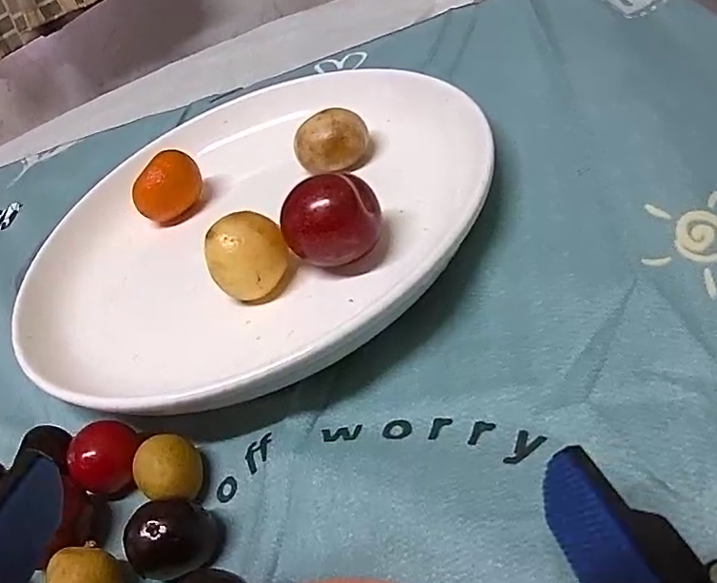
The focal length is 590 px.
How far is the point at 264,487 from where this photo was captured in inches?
7.28

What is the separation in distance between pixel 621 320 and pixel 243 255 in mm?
148

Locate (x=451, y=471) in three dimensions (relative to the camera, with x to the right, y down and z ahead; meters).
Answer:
(0.028, 0.053, 0.168)

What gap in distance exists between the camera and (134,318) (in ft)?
0.909

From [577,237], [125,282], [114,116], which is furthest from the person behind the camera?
[114,116]

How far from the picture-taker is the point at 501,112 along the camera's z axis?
11.26 inches

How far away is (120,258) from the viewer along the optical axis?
326 millimetres

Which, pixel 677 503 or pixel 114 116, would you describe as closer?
pixel 677 503

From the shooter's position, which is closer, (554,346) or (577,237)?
(554,346)

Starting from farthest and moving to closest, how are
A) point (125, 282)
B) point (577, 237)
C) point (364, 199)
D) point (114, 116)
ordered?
point (114, 116)
point (125, 282)
point (364, 199)
point (577, 237)

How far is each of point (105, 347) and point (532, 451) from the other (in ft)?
0.668

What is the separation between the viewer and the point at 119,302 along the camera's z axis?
29.3cm

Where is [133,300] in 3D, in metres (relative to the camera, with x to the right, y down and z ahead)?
(-0.117, 0.005, 0.291)

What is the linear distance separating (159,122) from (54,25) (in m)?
0.635

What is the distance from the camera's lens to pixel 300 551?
0.164 meters

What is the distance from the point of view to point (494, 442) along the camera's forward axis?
0.556 feet

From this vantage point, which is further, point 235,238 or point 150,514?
point 235,238

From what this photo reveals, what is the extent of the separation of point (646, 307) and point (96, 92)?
1185mm

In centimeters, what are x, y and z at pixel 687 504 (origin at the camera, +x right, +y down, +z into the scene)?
(8.6, 5.4, 12.6)

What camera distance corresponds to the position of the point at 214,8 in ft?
3.250

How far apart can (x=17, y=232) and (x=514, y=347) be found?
40.8 centimetres

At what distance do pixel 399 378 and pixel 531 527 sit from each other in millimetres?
74

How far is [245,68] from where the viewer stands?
0.518 m
